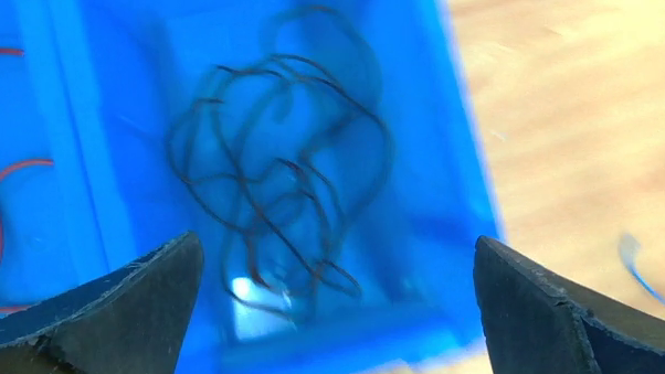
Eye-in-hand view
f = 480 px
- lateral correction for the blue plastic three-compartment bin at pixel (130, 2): left
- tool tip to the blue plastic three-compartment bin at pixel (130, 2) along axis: 0.143 m
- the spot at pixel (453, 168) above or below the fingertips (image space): above
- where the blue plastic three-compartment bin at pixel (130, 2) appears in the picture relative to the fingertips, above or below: above
